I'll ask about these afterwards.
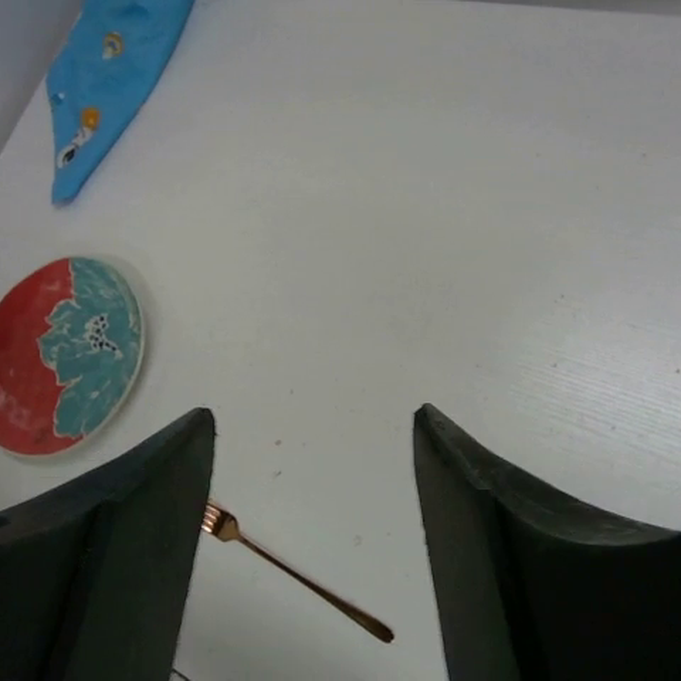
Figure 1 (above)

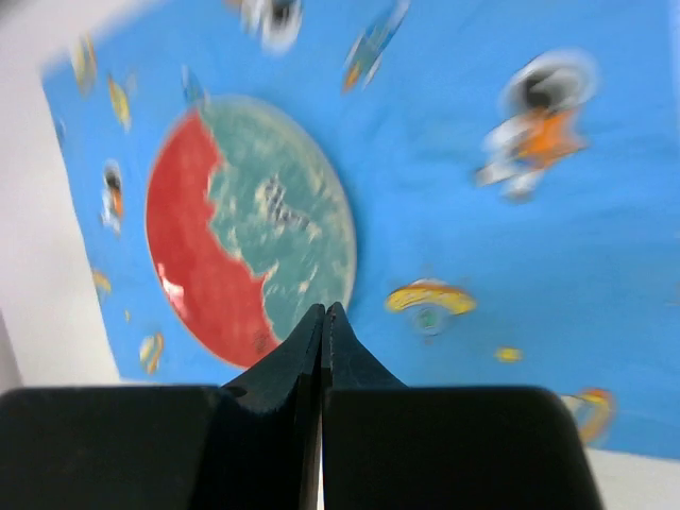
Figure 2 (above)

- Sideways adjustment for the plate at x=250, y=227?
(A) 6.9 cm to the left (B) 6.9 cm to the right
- (A)
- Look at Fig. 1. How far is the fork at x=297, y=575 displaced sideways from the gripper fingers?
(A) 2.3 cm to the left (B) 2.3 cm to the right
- (A)
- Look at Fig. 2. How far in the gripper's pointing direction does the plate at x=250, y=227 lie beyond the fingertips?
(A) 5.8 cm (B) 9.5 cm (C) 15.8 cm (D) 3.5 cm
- (C)
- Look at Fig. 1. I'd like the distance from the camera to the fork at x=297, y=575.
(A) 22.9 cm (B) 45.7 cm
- (B)
